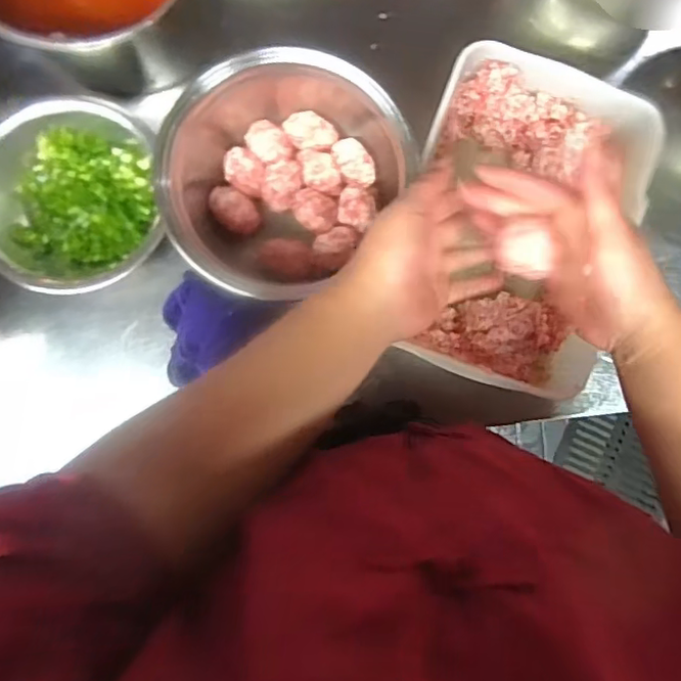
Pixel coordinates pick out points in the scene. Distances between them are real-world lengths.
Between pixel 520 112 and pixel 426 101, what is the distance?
9.5 centimetres

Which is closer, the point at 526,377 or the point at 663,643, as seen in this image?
the point at 663,643

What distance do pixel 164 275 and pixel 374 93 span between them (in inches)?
11.10

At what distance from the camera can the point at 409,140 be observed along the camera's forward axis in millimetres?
512

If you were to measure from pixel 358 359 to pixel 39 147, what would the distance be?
406mm

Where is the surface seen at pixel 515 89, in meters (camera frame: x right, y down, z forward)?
(0.172, -0.248, 0.562)

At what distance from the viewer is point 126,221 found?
0.62 metres

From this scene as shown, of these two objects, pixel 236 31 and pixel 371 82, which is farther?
pixel 236 31

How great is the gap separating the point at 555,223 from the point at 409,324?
0.12 metres

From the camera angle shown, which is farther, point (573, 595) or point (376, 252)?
point (376, 252)

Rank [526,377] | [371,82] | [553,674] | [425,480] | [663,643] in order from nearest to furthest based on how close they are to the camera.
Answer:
1. [553,674]
2. [663,643]
3. [425,480]
4. [371,82]
5. [526,377]

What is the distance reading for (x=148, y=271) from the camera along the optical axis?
64.3cm

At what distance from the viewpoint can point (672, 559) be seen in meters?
0.30

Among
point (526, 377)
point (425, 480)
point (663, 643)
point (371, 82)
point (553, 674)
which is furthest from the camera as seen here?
point (526, 377)

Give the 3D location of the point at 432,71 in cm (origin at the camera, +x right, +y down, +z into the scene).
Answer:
(9.4, -27.6, 59.6)

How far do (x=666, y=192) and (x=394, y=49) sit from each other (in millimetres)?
325

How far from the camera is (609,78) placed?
2.001 feet

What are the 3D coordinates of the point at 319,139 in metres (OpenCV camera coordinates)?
(-0.017, -0.197, 0.593)

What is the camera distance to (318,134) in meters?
0.59

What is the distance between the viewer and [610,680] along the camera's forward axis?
0.23 meters

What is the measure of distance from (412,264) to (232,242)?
0.27 metres

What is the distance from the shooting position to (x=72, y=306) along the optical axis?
64.0 centimetres

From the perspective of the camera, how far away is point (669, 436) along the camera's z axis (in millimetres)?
355
